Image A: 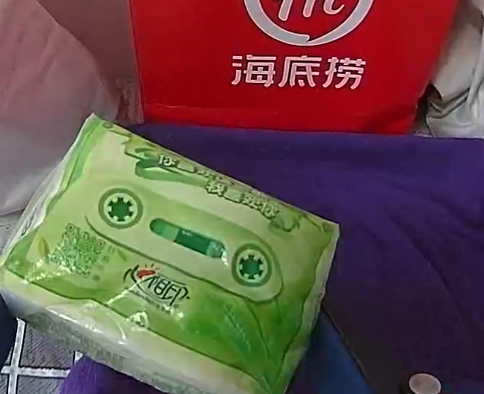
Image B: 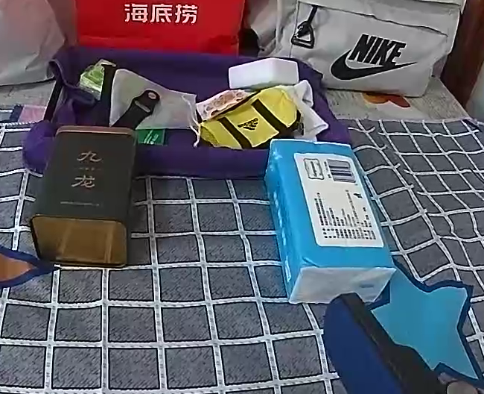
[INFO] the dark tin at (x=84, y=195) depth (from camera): 35.3 cm
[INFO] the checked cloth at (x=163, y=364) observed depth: 32.9 cm
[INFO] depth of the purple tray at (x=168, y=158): 45.8 cm
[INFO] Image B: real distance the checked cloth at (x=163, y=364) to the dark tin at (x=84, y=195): 14.8 cm
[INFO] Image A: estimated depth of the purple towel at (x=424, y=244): 33.9 cm
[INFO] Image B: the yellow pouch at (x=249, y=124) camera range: 52.0 cm
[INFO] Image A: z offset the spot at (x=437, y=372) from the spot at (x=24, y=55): 4.3 cm
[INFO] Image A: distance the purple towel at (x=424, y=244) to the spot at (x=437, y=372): 10.1 cm
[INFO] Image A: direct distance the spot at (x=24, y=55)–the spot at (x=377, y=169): 27.8 cm
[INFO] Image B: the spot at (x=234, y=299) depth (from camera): 38.3 cm
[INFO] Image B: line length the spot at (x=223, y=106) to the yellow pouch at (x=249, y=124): 4.0 cm
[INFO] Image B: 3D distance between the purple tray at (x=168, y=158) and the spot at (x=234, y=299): 16.2 cm
